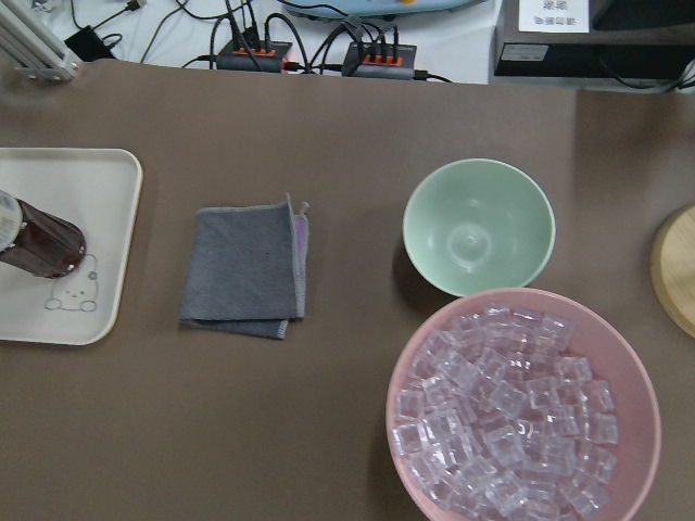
Who's farther from the camera here, point <179, 366> or point <468, 377>? Point <179, 366>.
Pick the farther one: point <434, 366> or point <89, 486>. Point <89, 486>.
Estimate the distance between the camera and point <95, 337>. (Unit: centimetres) Around 52.6 centimetres.
